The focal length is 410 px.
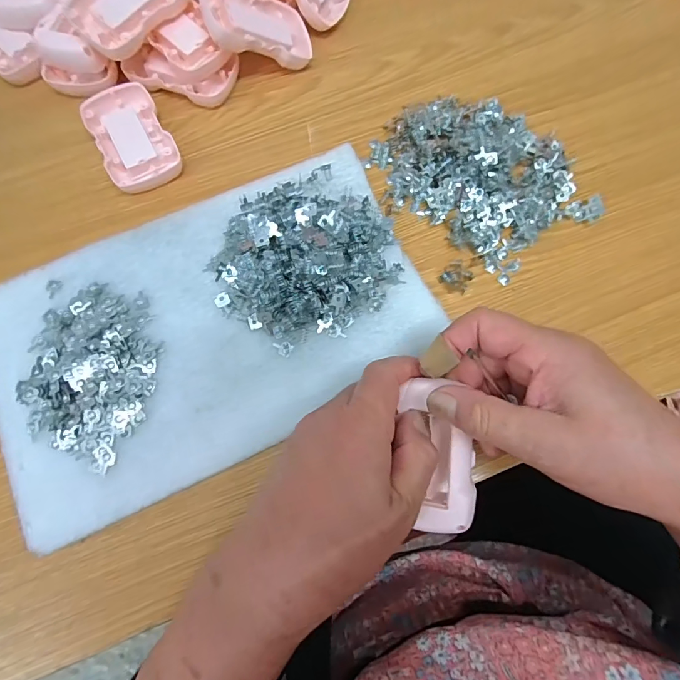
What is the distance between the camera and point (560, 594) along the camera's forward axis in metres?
0.317

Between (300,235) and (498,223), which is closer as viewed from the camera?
(300,235)

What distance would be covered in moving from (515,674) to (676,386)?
225 millimetres

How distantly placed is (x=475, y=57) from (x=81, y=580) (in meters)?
0.506

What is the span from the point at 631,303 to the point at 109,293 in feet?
1.275

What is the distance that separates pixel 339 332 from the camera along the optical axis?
292mm

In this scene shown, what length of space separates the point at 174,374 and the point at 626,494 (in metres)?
0.266

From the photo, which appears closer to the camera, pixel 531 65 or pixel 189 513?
pixel 189 513

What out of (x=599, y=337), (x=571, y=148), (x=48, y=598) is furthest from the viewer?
(x=571, y=148)

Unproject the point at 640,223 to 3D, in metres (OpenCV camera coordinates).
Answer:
(0.241, -0.094, 0.332)

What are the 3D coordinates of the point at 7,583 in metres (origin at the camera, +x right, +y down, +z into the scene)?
(-0.210, 0.154, 0.262)

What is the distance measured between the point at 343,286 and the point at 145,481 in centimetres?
18.3

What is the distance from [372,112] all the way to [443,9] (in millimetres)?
130

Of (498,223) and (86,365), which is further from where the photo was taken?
(498,223)

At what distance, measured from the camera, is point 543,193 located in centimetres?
32.4

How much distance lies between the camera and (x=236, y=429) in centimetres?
27.5

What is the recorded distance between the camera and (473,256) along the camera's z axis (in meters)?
0.319

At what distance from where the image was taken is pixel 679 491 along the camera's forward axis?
17.8 centimetres

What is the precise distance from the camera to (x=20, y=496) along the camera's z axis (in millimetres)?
266

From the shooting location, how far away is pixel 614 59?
380 mm

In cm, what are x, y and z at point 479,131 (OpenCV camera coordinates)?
(11.2, -16.6, 33.1)

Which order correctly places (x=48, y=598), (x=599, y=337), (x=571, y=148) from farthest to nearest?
1. (x=571, y=148)
2. (x=599, y=337)
3. (x=48, y=598)

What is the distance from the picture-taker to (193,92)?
1.108ft
